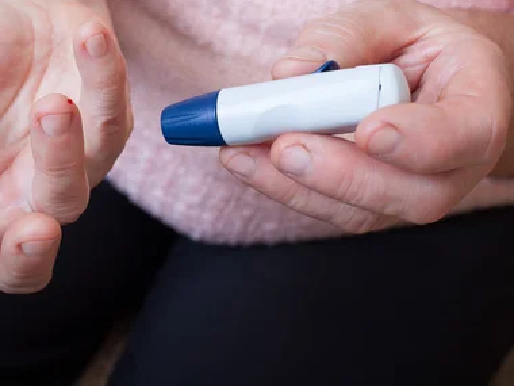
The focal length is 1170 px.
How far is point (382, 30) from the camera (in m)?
0.464
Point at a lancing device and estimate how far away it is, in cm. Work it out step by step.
Position in the image: (286, 107)
Edge pixels: (161, 129), (407, 86)
Span in pixels = sqrt((407 - 161)^2 + (129 - 86)^2) = 250 px
Physical span: about 9.3 cm
Depth = focal length * physical span / span in pixels = 1170 * 9.3 / 250 = 43.5 cm
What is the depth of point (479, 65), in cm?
43.8
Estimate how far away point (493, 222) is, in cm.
60.7
